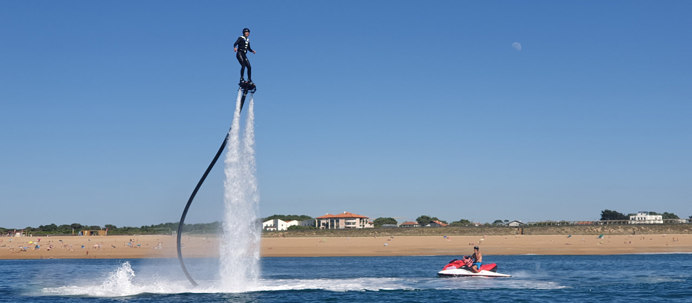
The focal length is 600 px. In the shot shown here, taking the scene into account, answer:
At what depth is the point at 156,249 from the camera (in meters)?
29.7

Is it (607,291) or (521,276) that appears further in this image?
(521,276)

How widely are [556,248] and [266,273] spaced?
41.2m

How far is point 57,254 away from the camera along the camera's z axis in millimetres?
71438

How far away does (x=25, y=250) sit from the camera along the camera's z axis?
246 feet

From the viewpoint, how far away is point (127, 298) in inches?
1148

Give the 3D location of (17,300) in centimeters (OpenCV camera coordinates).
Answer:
(-1659, 750, 3008)

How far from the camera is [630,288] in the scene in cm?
3369

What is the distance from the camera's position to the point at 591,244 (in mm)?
75562

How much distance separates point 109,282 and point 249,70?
63.5ft

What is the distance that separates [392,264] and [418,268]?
542cm

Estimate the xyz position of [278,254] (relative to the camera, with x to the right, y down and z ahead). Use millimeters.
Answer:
(-7885, 12096, 69875)

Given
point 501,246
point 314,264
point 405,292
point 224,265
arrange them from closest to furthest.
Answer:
point 224,265 < point 405,292 < point 314,264 < point 501,246

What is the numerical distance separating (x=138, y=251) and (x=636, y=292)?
57.7 metres

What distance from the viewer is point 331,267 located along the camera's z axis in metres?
51.3

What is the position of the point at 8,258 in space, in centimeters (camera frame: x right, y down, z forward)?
(-3843, 1226, 6800)

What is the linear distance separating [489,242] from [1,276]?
56790mm

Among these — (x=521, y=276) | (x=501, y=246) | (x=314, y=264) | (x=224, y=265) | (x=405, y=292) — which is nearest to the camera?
(x=224, y=265)

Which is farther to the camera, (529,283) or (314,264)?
(314,264)

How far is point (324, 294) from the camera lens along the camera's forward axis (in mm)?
31031

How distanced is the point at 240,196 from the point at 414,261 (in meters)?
34.7

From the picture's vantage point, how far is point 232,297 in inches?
1073
